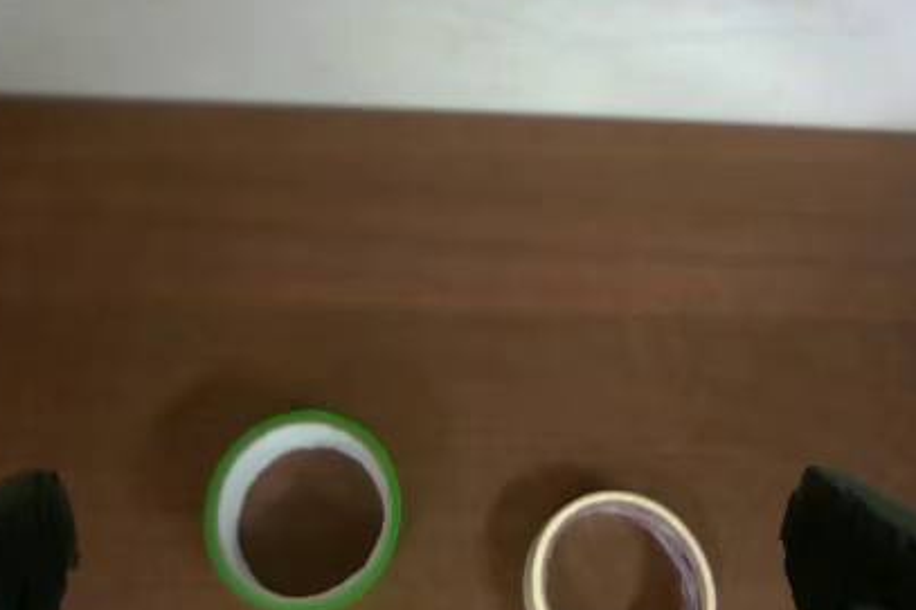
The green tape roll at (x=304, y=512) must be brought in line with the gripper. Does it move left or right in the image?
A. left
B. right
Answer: B. right
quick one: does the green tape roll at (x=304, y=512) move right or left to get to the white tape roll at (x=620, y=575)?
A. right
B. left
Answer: A. right
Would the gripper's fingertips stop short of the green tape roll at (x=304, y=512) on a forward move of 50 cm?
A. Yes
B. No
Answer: B. No
